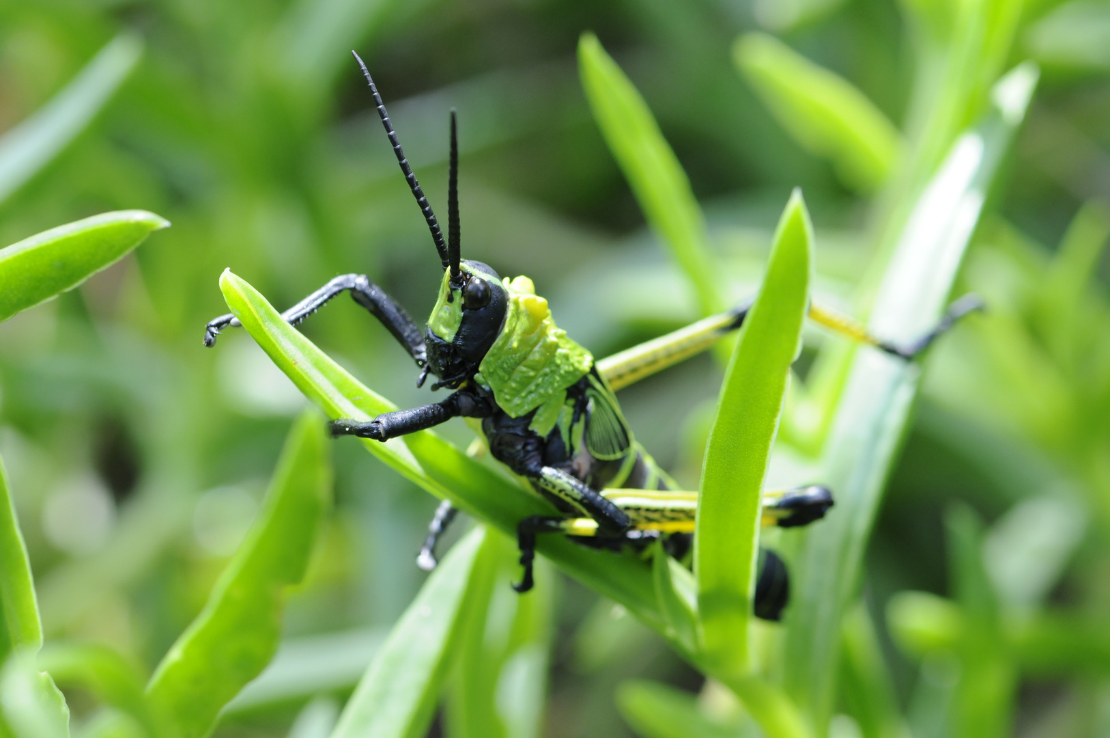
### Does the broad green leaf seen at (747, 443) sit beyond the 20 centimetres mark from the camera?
nope

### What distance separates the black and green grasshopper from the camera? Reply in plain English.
Its depth is about 10.6 centimetres.

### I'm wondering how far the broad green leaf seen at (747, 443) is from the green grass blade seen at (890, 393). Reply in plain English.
Best guess: 3.2 centimetres.

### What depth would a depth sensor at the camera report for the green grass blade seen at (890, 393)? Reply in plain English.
The depth is 10.7 centimetres.

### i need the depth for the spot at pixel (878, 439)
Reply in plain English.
10.4 centimetres from the camera.

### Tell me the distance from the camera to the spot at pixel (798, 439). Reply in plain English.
The camera is 11.8 centimetres from the spot at pixel (798, 439).

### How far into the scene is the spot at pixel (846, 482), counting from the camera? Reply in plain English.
I'd say 10.4 centimetres.

